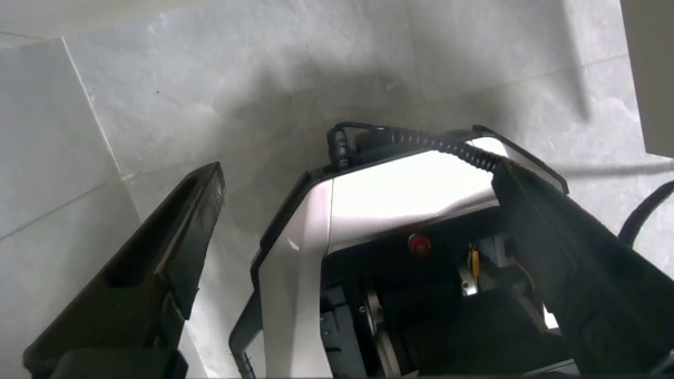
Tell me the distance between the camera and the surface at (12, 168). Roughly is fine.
Roughly 41 cm
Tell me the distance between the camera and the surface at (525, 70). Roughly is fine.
Roughly 66 cm
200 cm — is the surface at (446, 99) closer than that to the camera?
Yep
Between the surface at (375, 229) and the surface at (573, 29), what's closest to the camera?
The surface at (375, 229)
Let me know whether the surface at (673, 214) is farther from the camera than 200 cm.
Nope
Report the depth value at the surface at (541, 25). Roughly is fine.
Roughly 64 cm
